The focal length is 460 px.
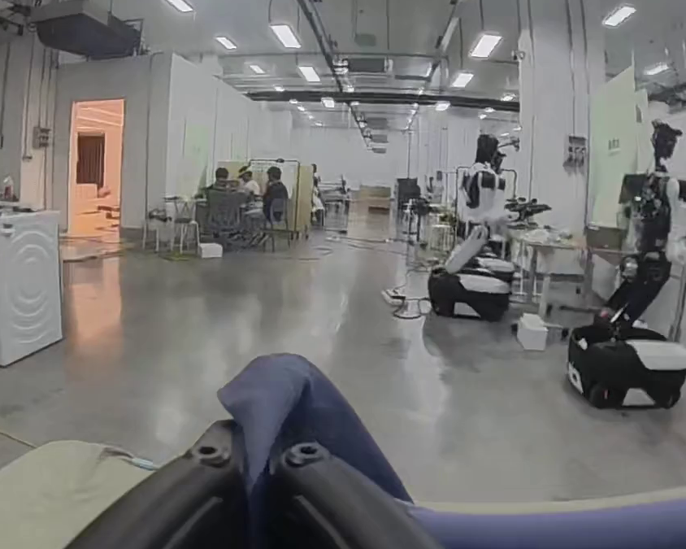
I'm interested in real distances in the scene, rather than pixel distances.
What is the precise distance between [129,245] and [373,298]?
161.06 inches

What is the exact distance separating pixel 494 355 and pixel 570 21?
191.25 inches

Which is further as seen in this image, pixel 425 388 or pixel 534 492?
pixel 425 388

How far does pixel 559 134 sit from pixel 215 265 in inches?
188.31

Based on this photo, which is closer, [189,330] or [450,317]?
[189,330]

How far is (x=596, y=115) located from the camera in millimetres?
4078

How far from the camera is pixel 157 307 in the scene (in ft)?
12.137

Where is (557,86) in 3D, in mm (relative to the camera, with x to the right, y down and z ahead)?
(2951, -2372, 5455)

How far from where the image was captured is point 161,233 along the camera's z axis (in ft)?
21.207

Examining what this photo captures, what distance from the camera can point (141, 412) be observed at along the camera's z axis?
1977mm

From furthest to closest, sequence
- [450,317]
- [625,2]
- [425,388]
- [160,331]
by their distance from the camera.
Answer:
1. [625,2]
2. [450,317]
3. [160,331]
4. [425,388]

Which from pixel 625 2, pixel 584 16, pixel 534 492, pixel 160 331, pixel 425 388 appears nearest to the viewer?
pixel 534 492

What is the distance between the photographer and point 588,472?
175.1 centimetres

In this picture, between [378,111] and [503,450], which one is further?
[378,111]

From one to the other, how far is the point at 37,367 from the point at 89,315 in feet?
3.586

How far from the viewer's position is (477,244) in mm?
3982

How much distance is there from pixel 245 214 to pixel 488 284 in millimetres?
4030

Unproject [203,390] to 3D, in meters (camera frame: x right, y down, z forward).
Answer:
(-0.714, 0.626, 2.314)

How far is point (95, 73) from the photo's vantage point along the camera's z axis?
6.415 meters

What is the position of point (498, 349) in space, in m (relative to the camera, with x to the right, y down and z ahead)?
(1.142, 0.552, 3.270)

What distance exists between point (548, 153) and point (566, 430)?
448.4 cm

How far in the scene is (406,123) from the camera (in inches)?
311.97

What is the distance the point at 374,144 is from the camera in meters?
7.957
